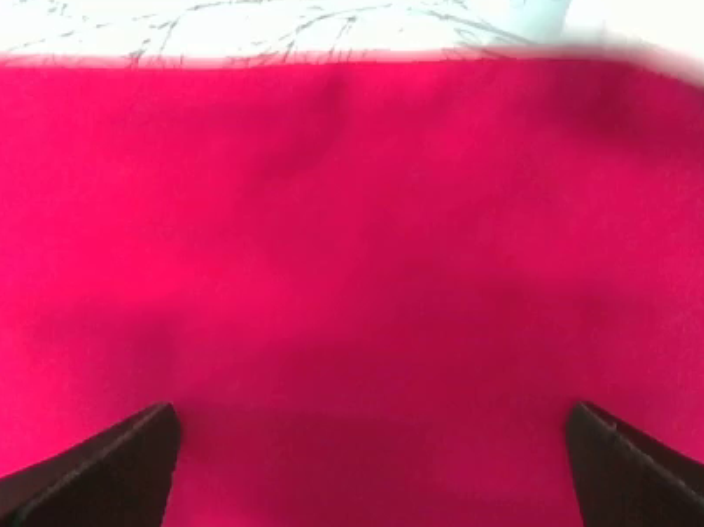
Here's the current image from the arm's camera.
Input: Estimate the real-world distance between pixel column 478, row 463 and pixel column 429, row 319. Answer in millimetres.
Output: 34 mm
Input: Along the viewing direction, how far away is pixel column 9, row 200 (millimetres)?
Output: 148 mm
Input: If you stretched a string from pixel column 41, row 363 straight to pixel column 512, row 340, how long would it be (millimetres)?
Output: 103 mm
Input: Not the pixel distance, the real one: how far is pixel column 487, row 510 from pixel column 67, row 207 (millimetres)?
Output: 111 mm
